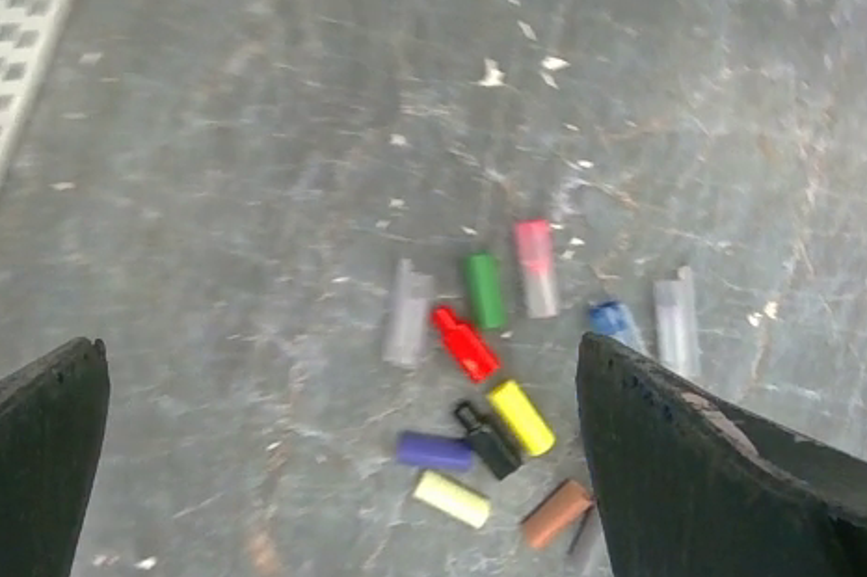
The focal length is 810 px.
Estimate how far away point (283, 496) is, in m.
0.356
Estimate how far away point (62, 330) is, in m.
0.372
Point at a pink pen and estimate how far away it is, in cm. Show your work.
Position in the image: (542, 304)
Edges: (530, 220), (543, 318)
Span in the image = √((543 - 530)² + (318 - 220)²) = 99 px
Real span ≈ 4.0 cm
Depth = focal length · real span / span in the image = 810 · 4.0 / 99 = 32.7 cm
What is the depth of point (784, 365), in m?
0.313
